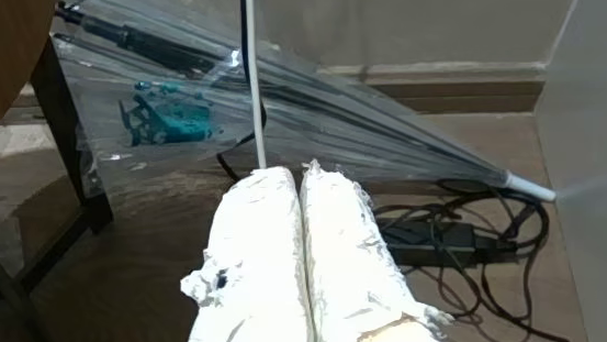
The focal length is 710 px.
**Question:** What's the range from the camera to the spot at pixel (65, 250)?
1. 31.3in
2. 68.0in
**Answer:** 1. 31.3in

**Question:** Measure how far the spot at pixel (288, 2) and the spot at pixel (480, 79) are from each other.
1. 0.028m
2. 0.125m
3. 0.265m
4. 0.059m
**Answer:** 3. 0.265m

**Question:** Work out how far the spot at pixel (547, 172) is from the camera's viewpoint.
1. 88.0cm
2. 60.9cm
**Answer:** 1. 88.0cm

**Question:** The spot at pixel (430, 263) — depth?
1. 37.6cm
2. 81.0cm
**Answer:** 2. 81.0cm

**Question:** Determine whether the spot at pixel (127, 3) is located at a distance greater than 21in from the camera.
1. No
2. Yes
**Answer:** 2. Yes

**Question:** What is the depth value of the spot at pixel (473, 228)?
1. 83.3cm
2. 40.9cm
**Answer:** 1. 83.3cm

